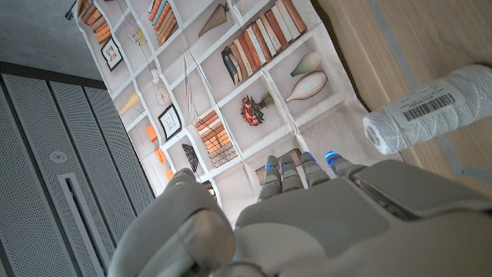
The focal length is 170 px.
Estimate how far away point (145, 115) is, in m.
0.726
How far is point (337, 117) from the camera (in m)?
0.490
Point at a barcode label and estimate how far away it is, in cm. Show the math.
Pixel: (438, 97)
Edges: (418, 91), (430, 116)
Apparent size = √((430 - 418)² + (116 - 91)²) = 28 px
Actual size ≈ 2.6 cm
Distance from the camera = focal length · actual size / apparent size = 170 · 2.6 / 28 = 15.8 cm
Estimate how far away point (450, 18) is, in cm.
16.9
